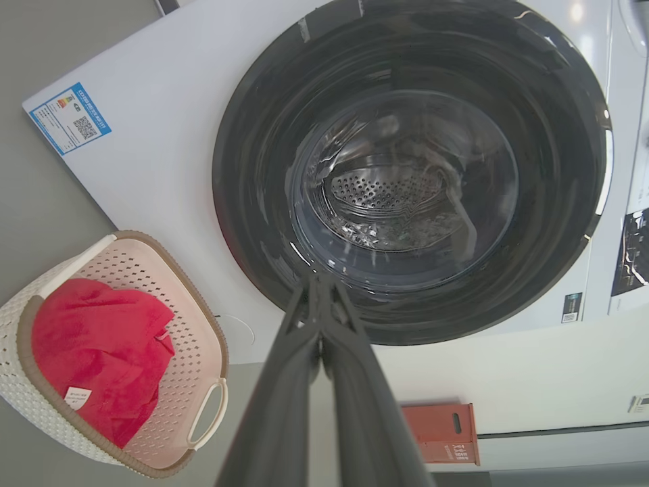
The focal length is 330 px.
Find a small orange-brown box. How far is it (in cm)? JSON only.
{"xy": [441, 433], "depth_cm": 134.1}
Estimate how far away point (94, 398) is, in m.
0.377
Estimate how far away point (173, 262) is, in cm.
46.9
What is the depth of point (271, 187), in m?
0.439
